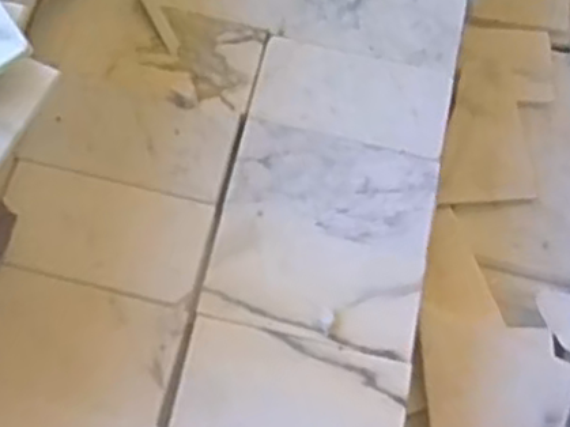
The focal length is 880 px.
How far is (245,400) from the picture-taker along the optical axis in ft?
1.985

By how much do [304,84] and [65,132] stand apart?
0.609 feet

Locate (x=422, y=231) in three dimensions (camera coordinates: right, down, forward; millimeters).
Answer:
(101, 11, 647)

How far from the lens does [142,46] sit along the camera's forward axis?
682mm

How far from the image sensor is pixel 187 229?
0.640 meters

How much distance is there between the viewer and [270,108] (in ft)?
2.206

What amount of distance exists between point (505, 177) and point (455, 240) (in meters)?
0.077

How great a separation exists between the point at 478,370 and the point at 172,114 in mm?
309

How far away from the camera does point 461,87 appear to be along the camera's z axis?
81.2 centimetres

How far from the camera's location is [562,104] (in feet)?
2.710

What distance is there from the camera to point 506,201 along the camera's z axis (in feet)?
2.571

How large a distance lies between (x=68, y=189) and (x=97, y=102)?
0.238 ft

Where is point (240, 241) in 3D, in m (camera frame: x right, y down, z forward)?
(-0.032, 0.018, 0.637)

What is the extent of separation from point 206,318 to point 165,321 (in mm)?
28

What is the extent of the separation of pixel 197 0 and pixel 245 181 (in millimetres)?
159

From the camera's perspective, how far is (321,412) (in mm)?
605

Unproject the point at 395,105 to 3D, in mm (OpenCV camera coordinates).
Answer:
(86, -85, 677)

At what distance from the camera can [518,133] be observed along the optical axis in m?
0.800
